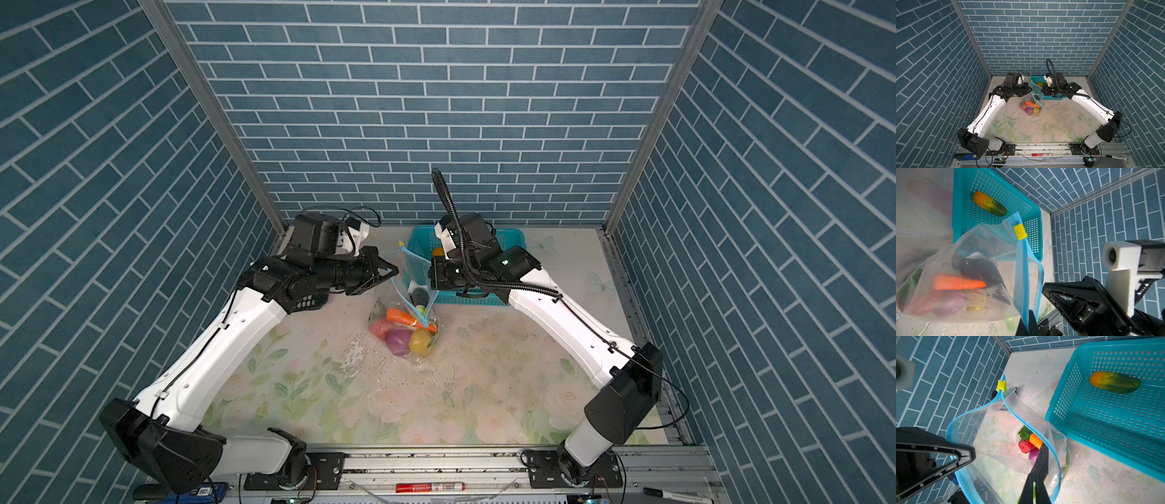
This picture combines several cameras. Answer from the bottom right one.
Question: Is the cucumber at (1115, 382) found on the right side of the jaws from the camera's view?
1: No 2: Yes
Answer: 2

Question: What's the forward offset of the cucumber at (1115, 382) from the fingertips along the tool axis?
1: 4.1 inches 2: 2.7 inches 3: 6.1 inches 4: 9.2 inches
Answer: 4

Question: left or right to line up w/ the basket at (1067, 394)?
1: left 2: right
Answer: 2

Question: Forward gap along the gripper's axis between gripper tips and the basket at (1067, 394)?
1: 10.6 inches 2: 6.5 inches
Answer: 1

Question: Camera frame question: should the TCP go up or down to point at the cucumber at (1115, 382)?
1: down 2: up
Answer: 2

